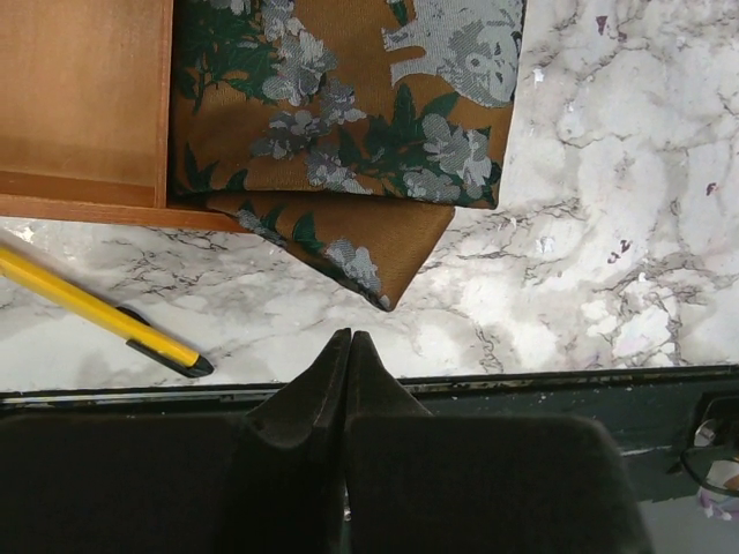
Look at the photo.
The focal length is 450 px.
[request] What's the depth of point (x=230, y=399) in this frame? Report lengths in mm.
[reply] 231
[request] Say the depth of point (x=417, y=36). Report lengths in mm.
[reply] 121
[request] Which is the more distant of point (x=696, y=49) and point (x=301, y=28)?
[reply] point (x=696, y=49)
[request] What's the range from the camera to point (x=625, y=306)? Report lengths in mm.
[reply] 318
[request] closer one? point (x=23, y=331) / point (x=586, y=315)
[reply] point (x=23, y=331)
